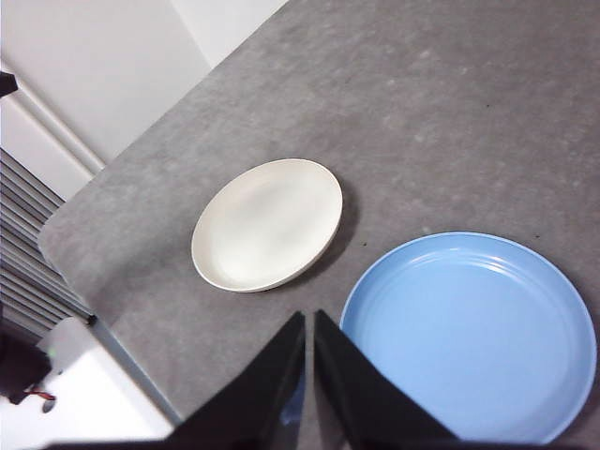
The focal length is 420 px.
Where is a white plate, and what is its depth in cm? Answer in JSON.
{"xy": [267, 222], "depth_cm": 53.7}
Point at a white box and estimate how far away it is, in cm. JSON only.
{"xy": [76, 394], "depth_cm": 49.3}
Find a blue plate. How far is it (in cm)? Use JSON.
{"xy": [469, 334], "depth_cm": 36.4}
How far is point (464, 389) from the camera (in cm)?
34.1
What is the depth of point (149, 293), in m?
0.55
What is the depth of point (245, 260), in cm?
51.2
